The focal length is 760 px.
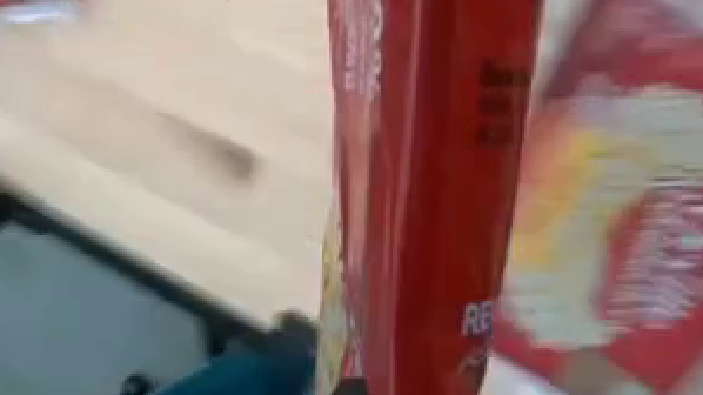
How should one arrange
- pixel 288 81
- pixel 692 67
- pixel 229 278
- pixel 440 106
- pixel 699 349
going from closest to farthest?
1. pixel 440 106
2. pixel 692 67
3. pixel 699 349
4. pixel 288 81
5. pixel 229 278

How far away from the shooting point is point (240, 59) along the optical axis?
35.8cm

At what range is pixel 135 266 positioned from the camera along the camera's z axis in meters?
0.43

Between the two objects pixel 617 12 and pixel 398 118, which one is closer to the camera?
pixel 398 118

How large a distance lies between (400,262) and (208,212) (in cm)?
33.2

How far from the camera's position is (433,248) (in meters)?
0.07

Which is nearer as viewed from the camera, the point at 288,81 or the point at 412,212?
the point at 412,212

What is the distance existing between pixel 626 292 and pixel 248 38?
0.645ft

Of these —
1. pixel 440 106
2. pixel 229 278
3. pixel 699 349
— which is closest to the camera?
pixel 440 106

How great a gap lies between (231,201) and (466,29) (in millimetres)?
327

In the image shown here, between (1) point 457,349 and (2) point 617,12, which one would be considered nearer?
(1) point 457,349

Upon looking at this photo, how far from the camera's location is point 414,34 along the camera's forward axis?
6.8 centimetres

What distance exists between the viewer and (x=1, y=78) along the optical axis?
0.42 m

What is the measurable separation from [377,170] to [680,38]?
9.43 inches

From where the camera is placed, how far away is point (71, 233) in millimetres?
441

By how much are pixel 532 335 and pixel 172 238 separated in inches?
7.70

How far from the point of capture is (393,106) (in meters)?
0.07

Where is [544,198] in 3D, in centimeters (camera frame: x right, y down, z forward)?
(7.6, 0.1, 31.1)

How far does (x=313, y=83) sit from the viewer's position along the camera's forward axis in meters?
0.35

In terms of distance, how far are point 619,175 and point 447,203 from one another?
24.8 centimetres

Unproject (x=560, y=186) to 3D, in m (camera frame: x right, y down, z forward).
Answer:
(0.082, -0.003, 0.307)

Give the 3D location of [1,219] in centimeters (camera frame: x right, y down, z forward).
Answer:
(-20.9, 1.3, 44.3)

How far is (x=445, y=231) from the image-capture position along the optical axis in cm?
7.1
